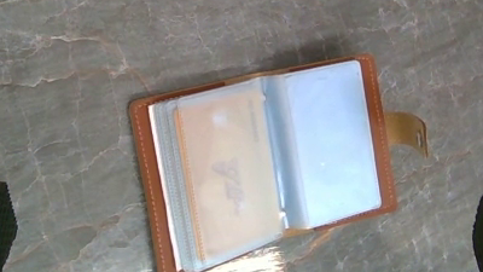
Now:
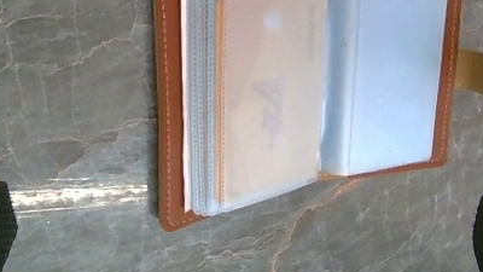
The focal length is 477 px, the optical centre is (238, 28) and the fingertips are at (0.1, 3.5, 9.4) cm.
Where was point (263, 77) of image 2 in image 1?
[219, 159]
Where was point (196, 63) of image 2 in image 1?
[166, 157]
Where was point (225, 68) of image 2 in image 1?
[187, 158]
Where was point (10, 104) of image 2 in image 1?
[41, 205]
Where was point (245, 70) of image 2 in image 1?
[204, 157]
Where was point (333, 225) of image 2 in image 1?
out of view
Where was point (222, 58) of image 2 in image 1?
[184, 151]
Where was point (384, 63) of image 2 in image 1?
[320, 134]
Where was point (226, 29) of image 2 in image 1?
[183, 130]
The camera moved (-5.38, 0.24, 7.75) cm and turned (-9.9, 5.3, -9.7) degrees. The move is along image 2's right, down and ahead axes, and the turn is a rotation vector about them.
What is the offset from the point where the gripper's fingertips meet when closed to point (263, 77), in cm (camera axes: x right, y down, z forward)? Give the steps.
Match in image 1: (219, 159)
Lens distortion: small
Corrected for the turn = (219, 159) rotated by (9.9, -5.3, 9.7) degrees = (161, 66)
Shift in x = 161 - 263 = -102 px
Pixels from centre = 161 - 238 = -77 px
Depth = (focal length × move right - pixels from centre × move ahead) / shift = (477 × (-5.38) - (-77) × 7.75) / (-102) = (-2566.26 - (-596.75)) / (-102) = -1969.51 / (-102) = 19.3 cm
Right of the camera = (x - centre x) × depth / focal length = (263 - 238) × 19.3 / 477 = 1.0 cm
Down from the camera = (y - centre y) × depth / focal length = (77 - 28) × 19.3 / 477 = 2.0 cm
Offset = (right, down, depth) - fingertips = (1.0, 2.0, 19.3) - (0.1, 3.5, 9.4) = (0.9, -1.5, 9.9) cm
Between the fingers? no
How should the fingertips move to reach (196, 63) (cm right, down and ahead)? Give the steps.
Match in image 1: (166, 157)
Lens distortion: small
Corrected for the turn = (166, 157) rotated by (9.9, -5.3, 9.7) degrees = (109, 56)
Shift in x = 109 - 196 = -87 px
Pixels from centre = 109 - 238 = -129 px
Depth = (focal length × move right - pixels from centre × move ahead) / shift = (477 × (-5.38) - (-129) × 7.75) / (-87) = (-2566.26 - (-999.75)) / (-87) = -1566.51 / (-87) = 18.0 cm
Right of the camera = (x - centre x) × depth / focal length = (196 - 238) × 18.0 / 477 = -1.6 cm
Down from the camera = (y - centre y) × depth / focal length = (63 - 28) × 18.0 / 477 = 1.3 cm
Offset = (right, down, depth) - fingertips = (-1.6, 1.3, 18.0) - (0.1, 3.5, 9.4) = (-1.7, -2.2, 8.6) cm
Between the fingers? no
